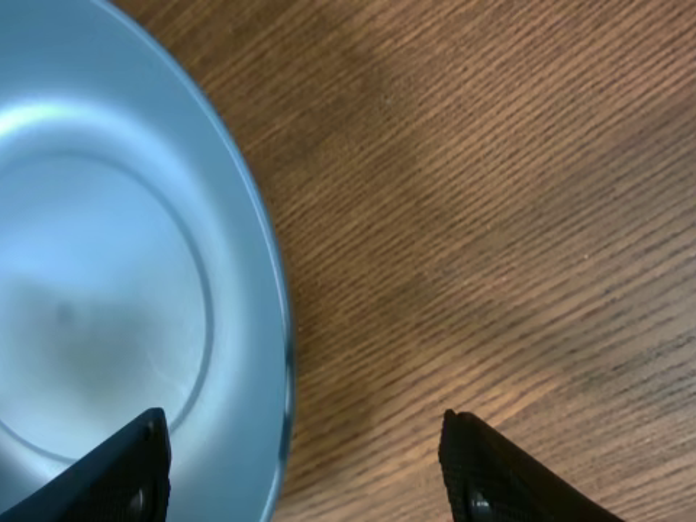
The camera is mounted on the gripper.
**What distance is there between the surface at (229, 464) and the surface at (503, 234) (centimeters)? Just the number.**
10.8

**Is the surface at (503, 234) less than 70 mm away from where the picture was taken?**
nope

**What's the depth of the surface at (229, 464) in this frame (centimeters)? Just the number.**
14.5

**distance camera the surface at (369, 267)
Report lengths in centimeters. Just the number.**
14.4

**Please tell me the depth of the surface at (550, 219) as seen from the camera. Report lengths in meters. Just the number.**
0.134

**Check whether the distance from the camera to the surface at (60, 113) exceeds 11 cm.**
yep

